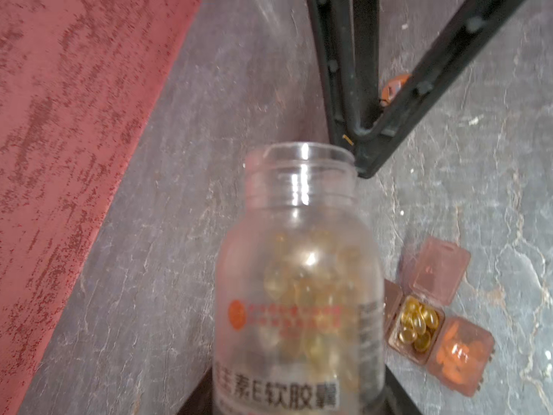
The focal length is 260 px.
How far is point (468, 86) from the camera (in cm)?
23.1
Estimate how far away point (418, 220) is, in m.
0.218
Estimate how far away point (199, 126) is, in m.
0.402
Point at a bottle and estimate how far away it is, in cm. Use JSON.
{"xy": [298, 377], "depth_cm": 5.4}
